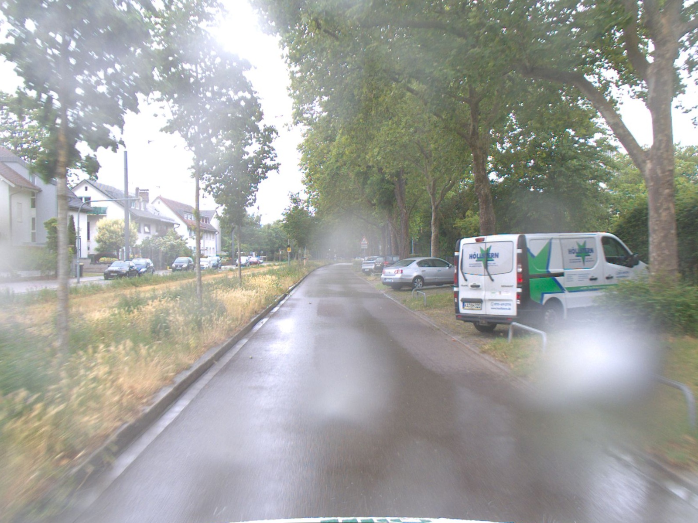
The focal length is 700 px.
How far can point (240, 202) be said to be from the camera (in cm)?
2131

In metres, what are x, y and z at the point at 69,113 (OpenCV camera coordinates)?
(-2.92, -1.47, 7.31)

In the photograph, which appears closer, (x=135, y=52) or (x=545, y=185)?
(x=135, y=52)

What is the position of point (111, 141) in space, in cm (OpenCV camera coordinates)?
(-247, -119, 728)

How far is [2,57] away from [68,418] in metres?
4.69

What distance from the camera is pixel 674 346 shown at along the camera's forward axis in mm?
10189

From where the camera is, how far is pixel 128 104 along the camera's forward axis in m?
7.25

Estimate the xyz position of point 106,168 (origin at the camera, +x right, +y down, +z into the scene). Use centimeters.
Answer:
(-260, -95, 750)

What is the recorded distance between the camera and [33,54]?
22.2 feet

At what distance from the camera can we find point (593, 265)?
14.4 metres

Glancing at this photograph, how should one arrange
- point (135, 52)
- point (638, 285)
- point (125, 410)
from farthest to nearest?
1. point (638, 285)
2. point (135, 52)
3. point (125, 410)

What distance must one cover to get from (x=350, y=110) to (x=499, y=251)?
12.1m

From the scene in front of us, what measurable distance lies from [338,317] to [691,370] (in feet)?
35.2

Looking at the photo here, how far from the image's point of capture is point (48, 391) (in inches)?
199

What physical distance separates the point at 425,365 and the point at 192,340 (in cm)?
378

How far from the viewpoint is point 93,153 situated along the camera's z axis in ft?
23.9

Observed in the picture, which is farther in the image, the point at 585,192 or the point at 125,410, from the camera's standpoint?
the point at 585,192

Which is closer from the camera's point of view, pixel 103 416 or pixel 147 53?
pixel 103 416

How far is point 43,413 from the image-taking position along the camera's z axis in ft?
14.7

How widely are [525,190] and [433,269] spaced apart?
5.53m

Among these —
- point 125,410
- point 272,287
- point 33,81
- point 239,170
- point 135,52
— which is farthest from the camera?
point 272,287

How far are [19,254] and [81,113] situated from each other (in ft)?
159

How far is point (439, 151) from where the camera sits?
31.8 m
